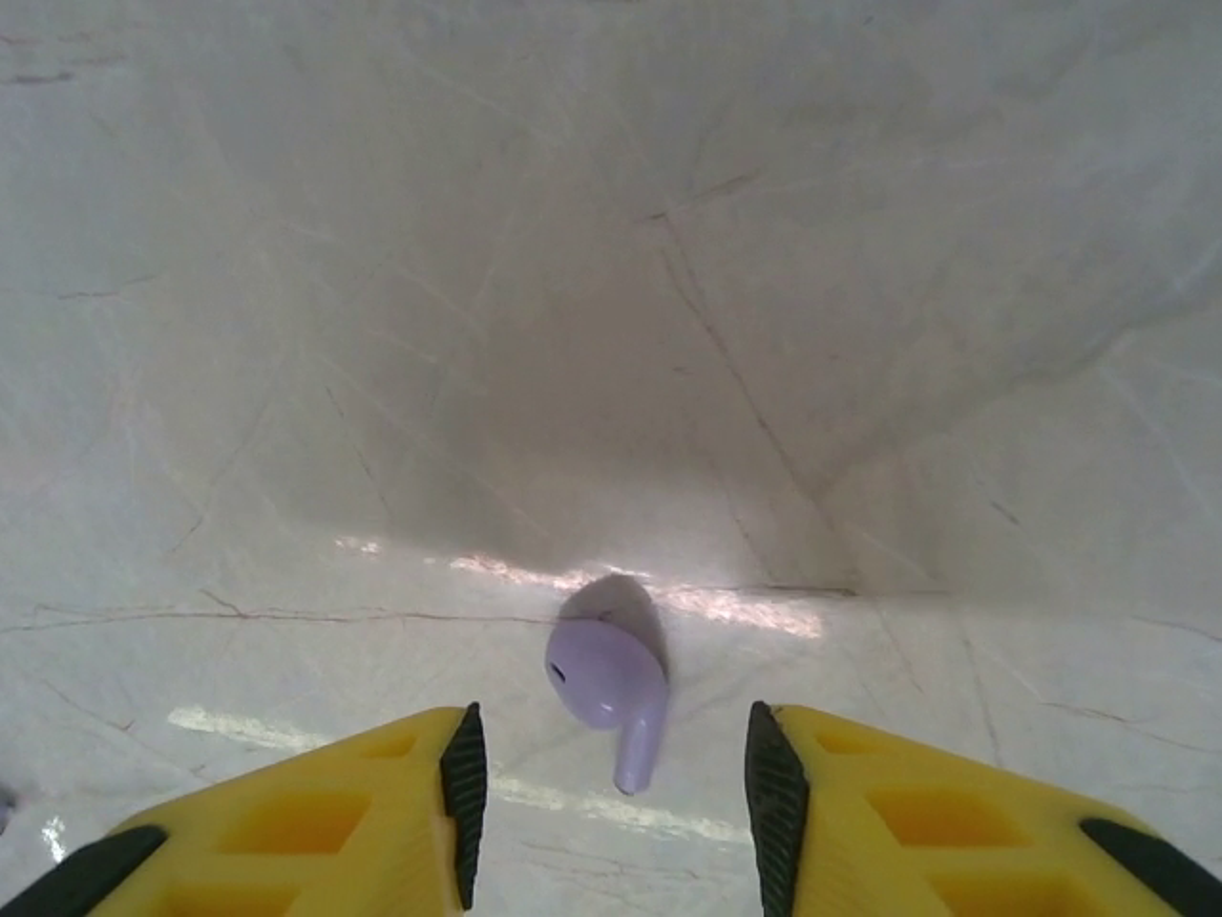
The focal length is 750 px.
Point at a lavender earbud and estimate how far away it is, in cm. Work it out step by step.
Position in the image: (608, 679)
Endpoints: (581, 719), (661, 667)
Size in the image = sqrt((661 - 581)^2 + (719 - 667)^2) = 95 px
Actual size ≈ 1.5 cm
Depth = focal length * actual size / size in the image = 750 * 1.5 / 95 = 11.8 cm
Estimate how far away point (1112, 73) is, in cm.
8.0
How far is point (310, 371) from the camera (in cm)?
10.5
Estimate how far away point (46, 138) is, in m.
0.10
